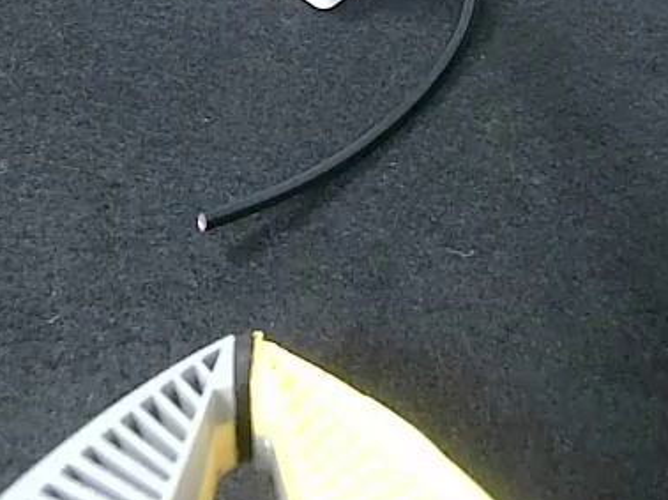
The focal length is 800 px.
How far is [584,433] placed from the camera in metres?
0.152

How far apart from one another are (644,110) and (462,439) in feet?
0.317

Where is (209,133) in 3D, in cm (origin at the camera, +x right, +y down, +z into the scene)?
(-3.0, -2.8, 19.1)

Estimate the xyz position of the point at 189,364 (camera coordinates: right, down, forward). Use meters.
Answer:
(-0.022, 0.017, 0.120)

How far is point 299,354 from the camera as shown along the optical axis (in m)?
0.160

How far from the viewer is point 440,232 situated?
0.578 ft

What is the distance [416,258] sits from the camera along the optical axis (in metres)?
0.173

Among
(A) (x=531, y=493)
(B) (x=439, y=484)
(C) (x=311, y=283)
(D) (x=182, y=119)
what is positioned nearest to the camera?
(B) (x=439, y=484)

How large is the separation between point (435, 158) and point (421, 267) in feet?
0.100

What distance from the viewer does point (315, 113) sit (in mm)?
195

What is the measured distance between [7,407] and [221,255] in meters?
0.052

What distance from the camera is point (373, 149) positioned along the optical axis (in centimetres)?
18.8

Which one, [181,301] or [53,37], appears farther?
[53,37]

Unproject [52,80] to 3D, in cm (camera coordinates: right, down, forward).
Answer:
(-7.3, -4.4, 20.3)

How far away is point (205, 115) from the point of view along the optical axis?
0.195 metres

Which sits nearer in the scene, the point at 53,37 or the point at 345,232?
the point at 345,232

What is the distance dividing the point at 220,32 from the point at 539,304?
0.109 m

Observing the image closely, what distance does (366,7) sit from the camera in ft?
0.707

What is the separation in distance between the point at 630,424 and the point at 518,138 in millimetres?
71

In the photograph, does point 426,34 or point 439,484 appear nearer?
point 439,484

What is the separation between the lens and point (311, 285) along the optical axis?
16.9cm

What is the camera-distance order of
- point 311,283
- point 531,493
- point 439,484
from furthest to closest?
point 311,283
point 531,493
point 439,484

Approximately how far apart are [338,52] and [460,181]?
0.164 feet
